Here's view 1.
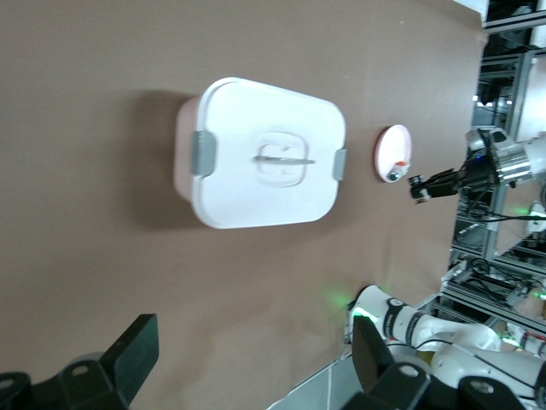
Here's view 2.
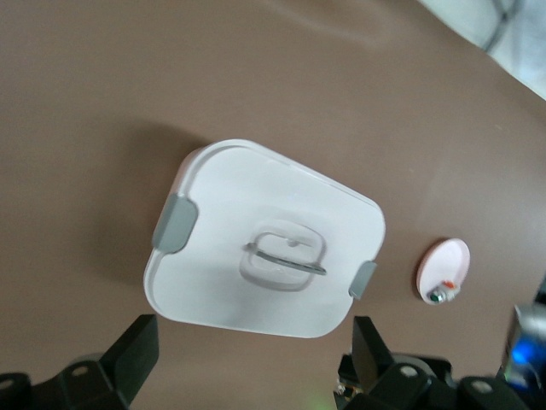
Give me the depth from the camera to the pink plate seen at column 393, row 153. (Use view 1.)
106.7 cm
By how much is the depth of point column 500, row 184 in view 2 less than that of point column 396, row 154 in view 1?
19.3 cm
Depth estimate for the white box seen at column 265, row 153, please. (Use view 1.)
56.4 cm
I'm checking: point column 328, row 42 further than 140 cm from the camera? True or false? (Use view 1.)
false
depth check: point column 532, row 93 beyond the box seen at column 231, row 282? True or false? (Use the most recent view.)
true
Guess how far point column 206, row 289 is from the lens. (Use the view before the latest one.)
72.6 cm
